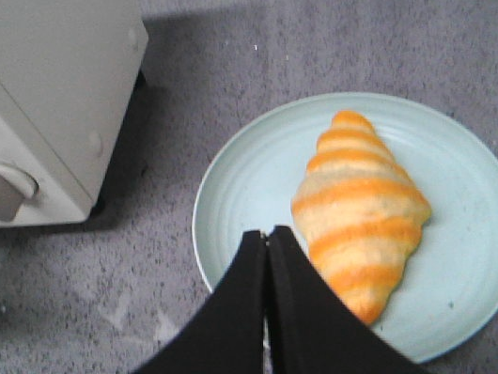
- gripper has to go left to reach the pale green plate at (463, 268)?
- No
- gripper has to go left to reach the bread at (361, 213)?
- No
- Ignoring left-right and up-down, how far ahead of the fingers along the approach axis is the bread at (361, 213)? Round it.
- 14 cm
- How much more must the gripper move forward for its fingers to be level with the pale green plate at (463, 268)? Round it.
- 14 cm
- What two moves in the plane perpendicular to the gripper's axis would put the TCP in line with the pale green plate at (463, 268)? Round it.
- Right 12 cm / down 10 cm
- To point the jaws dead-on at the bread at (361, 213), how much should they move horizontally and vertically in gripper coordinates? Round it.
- Right 5 cm / down 6 cm
